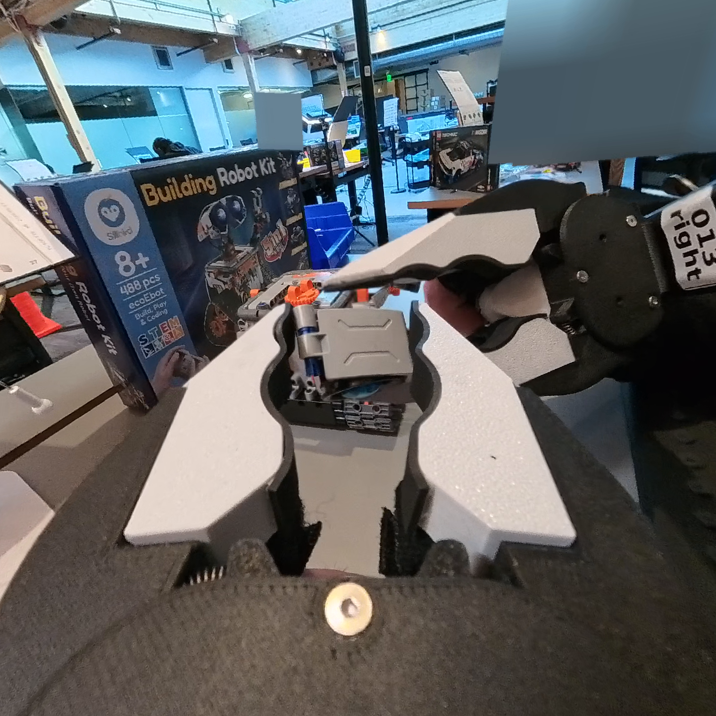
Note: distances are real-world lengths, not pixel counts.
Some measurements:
Euclidean distance point (348, 424) to point (651, 175) ... 247.8 cm
front-most of point (306, 336), point (348, 424) ... point (306, 336)
point (479, 448) camera distance ... 7.8 cm
distance point (306, 336) to point (609, 178) ... 345.8 cm
depth to point (609, 178) ... 274.9 cm
